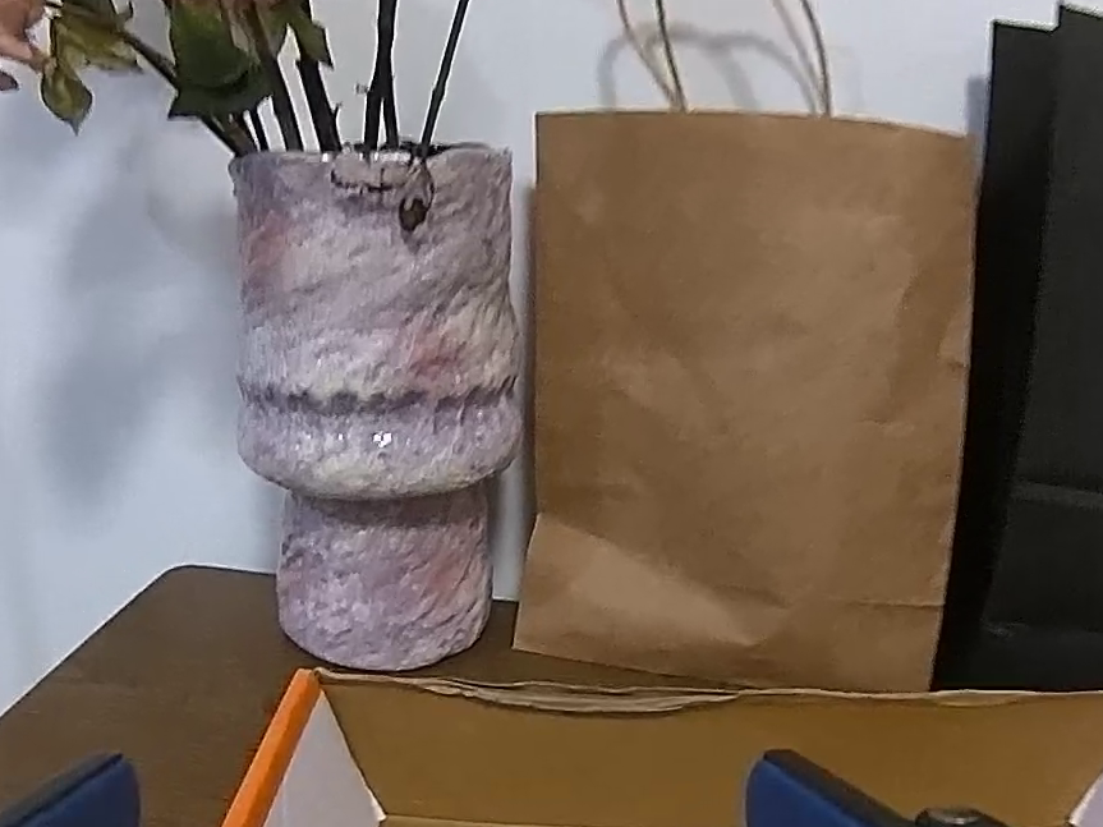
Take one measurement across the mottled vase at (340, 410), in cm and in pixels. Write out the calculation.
Physical span: about 12.5 cm
Edge pixels: (241, 413), (518, 406)
Span in pixels = sqrt((518 - 241)^2 + (413 - 406)^2) = 277 px
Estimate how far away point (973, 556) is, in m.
0.387
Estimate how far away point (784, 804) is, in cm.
12.5
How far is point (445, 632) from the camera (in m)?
0.458
